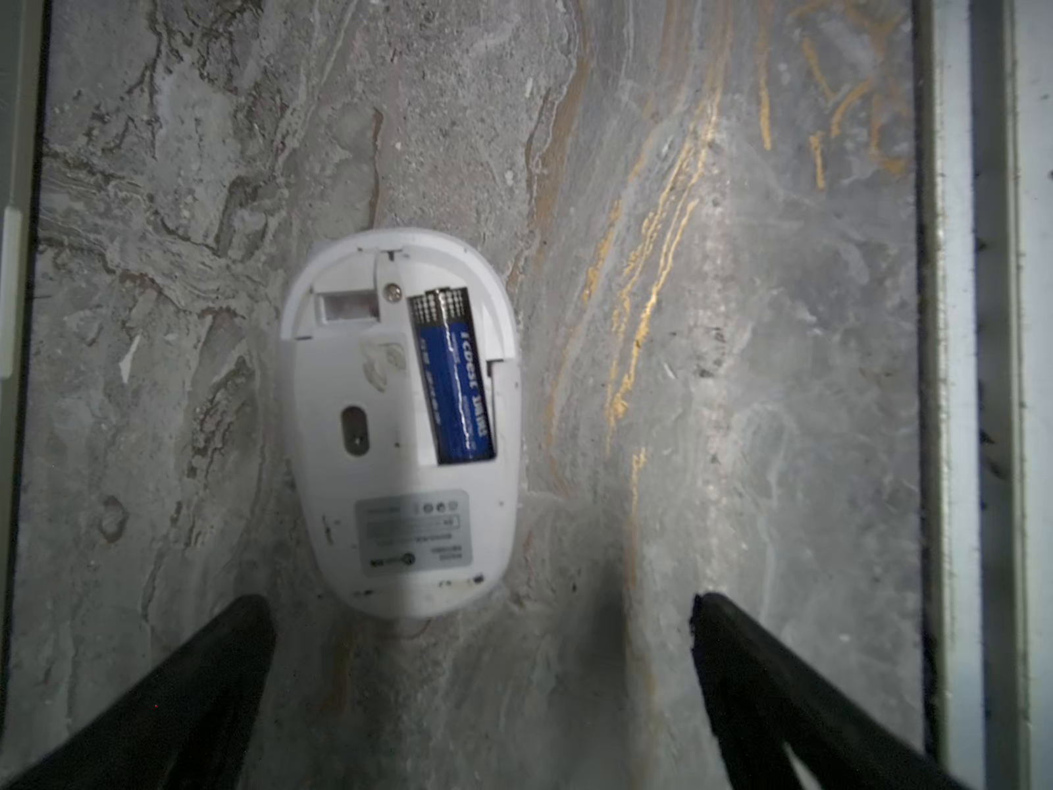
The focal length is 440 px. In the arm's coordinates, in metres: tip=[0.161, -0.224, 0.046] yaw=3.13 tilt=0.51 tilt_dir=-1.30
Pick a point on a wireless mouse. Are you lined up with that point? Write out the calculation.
Wireless mouse: pixel (393, 458)
Spot straight below the gripper: (498, 579)
Error right in the image ≈ -0.025 m
Error up in the image ≈ 0.032 m
Image right, in the arm's axes = (cos(yaw), sin(yaw)) = (cos(3.13), sin(3.13)) = (-1.000, 0.012)
Image up, in the arm's axes = (-sin(yaw), cos(yaw)) = (-0.012, -1.000)
Move = error right × image right + error up × image up = -0.025 × (-1.000, 0.012) + 0.032 × (-0.012, -1.000) = (0.025, -0.032) m
Goal = tip + move = (0.161, -0.224) + (0.025, -0.032) = (0.186, -0.256) m
Length of the move = √(0.025² + (-0.032)²) = 0.041 m
Lined up (within 0.02 m)? 0.041 ≥ 0.02, so no
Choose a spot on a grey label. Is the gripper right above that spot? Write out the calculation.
Grey label: pixel (414, 532)
Spot straight below the gripper: (498, 579)
Error right in the image ≈ -0.021 m
Error up in the image ≈ 0.013 m
Image right, in the arm's axes = (cos(yaw), sin(yaw)) = (cos(3.13), sin(3.13)) = (-1.000, 0.012)
Image up, in the arm's axes = (-sin(yaw), cos(yaw)) = (-0.012, -1.000)
Move = error right × image right + error up × image up = -0.021 × (-1.000, 0.012) + 0.013 × (-0.012, -1.000) = (0.021, -0.013) m
Goal = tip + move = (0.161, -0.224) + (0.021, -0.013) = (0.182, -0.237) m
Length of the move = √(0.021² + (-0.013)²) = 0.025 m
Lined up (within 0.02 m)? 0.025 ≥ 0.02, so no
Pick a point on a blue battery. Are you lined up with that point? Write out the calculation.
Blue battery: pixel (453, 377)
Spot straight below the gripper: (498, 579)
Error right in the image ≈ -0.011 m
Error up in the image ≈ 0.050 m
Image right, in the arm's axes = (cos(yaw), sin(yaw)) = (cos(3.13), sin(3.13)) = (-1.000, 0.012)
Image up, in the arm's axes = (-sin(yaw), cos(yaw)) = (-0.012, -1.000)
Move = error right × image right + error up × image up = -0.011 × (-1.000, 0.012) + 0.050 × (-0.012, -1.000) = (0.010, -0.050) m
Goal = tip + move = (0.161, -0.224) + (0.010, -0.050) = (0.171, -0.274) m
Length of the move = √(0.010² + (-0.050)²) = 0.051 m
Lined up (within 0.02 m)? 0.051 ≥ 0.02, so no
